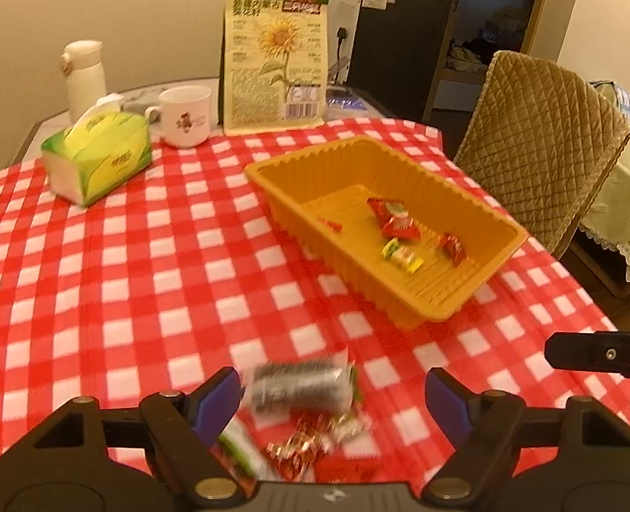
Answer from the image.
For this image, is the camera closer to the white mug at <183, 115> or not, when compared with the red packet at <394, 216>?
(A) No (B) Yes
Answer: (A) No
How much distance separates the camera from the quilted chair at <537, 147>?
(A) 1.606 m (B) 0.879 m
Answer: (B) 0.879 m
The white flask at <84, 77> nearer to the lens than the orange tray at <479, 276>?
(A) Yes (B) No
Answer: (B) No
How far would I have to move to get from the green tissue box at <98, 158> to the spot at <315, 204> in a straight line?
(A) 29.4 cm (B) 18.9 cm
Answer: (A) 29.4 cm
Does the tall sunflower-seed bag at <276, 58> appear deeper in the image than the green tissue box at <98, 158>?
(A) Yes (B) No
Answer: (A) Yes
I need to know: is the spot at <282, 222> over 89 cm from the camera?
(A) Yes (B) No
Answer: (B) No
